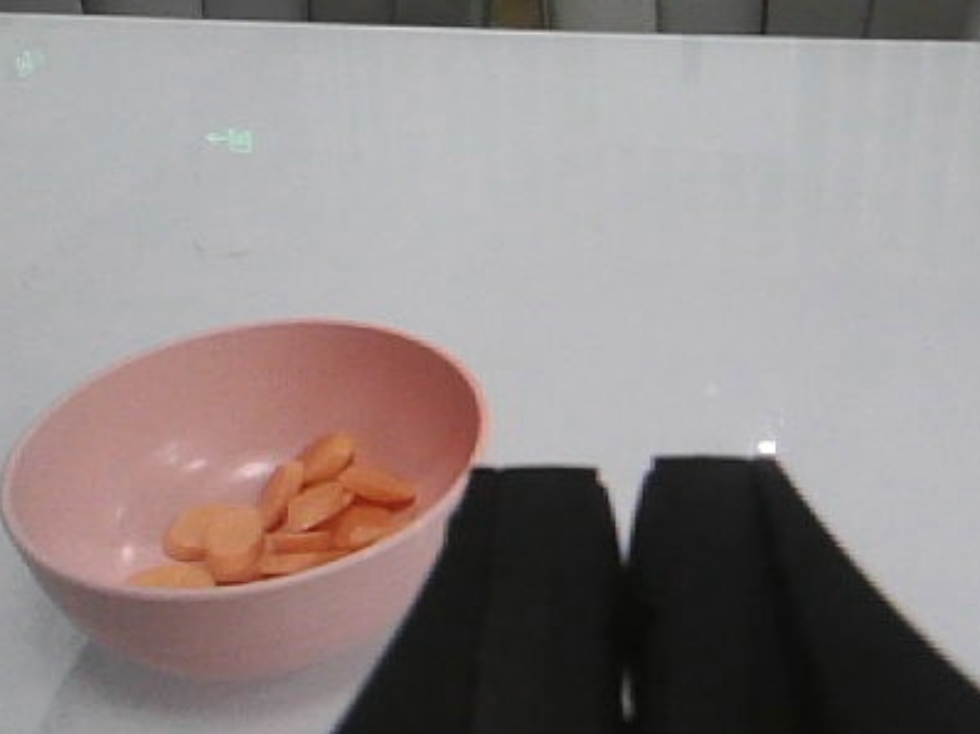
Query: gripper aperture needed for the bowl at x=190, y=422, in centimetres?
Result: ~12 cm
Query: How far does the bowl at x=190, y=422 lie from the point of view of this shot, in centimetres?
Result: ~39 cm
